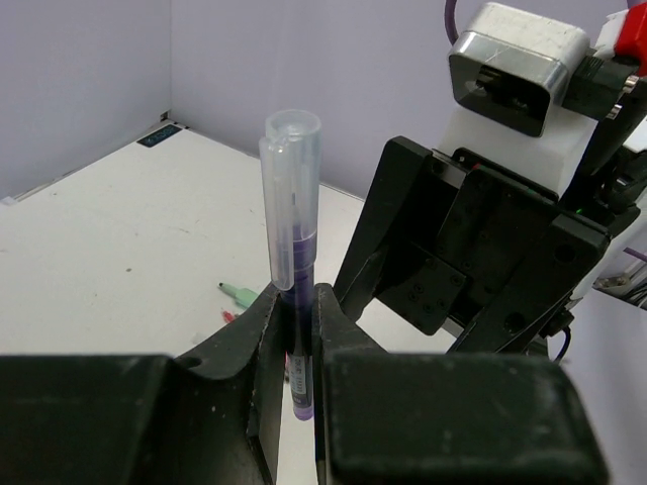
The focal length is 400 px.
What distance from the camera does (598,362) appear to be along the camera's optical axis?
2.080 ft

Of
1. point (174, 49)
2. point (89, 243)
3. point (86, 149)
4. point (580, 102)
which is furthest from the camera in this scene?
point (174, 49)

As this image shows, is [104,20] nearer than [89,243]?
No

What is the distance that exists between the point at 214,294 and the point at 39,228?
0.274 meters

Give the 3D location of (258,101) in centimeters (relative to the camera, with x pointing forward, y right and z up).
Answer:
(82.9, -12.0, 30.3)

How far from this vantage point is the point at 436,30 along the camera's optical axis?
0.654 metres

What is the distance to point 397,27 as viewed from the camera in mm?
669

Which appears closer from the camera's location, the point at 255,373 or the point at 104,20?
the point at 255,373

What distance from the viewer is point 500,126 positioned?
0.169m

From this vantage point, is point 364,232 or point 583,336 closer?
point 364,232

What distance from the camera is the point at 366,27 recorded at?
68.4 centimetres

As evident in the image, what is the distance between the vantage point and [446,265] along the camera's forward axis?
19.8 centimetres

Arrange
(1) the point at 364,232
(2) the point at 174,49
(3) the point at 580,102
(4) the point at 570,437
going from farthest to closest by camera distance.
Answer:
(2) the point at 174,49 > (1) the point at 364,232 > (3) the point at 580,102 > (4) the point at 570,437

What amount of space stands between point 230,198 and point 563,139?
24.38 inches

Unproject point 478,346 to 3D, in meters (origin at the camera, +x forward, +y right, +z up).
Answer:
(0.165, 0.068, -0.042)

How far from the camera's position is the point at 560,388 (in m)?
0.033

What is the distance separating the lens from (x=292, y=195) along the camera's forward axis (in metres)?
0.094

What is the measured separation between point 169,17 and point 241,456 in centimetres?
91.4

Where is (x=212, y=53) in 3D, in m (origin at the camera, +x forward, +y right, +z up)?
(0.802, -0.210, 0.393)

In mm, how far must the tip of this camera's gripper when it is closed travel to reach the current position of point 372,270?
59

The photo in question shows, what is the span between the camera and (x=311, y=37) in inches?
28.47

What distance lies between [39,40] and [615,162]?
2.314 feet

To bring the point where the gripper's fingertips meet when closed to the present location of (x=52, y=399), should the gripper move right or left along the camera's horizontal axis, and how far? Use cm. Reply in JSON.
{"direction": "left", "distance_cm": 1.6}

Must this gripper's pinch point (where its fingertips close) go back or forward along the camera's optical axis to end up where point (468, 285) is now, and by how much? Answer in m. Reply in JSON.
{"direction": "forward", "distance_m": 0.046}

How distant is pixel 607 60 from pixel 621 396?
65.2 cm

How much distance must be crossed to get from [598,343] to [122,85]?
0.969 meters

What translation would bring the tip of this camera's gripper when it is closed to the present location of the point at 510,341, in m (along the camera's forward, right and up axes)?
(0.010, 0.084, -0.022)
